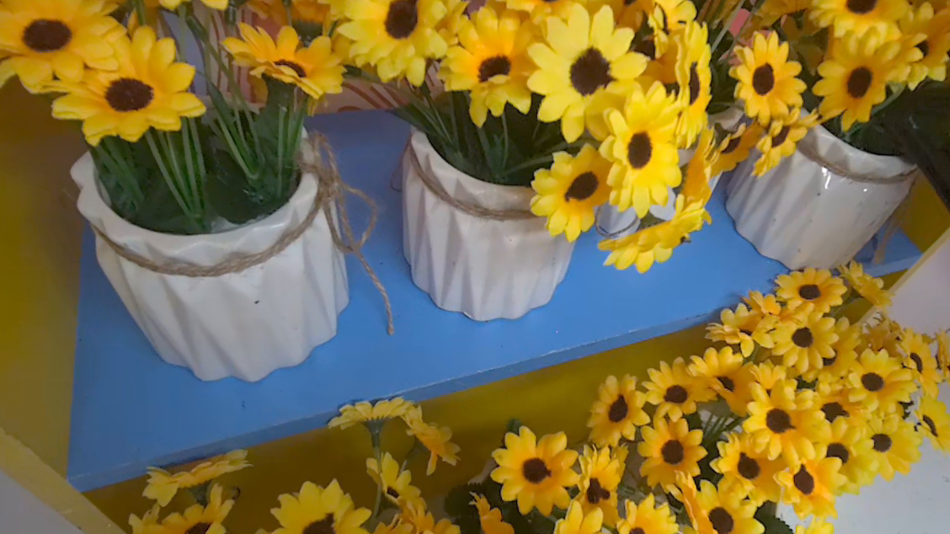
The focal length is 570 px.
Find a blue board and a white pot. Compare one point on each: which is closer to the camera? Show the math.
Blue board: at (146, 413), depth ~ 23.5 cm
White pot: at (489, 266), depth ~ 26.0 cm
Compare the depths: 23.5 < 26.0
Closer: blue board
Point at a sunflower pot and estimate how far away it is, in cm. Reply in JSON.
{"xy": [814, 206], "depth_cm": 32.3}
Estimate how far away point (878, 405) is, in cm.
31.1
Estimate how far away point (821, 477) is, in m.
0.273
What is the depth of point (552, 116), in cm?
18.5
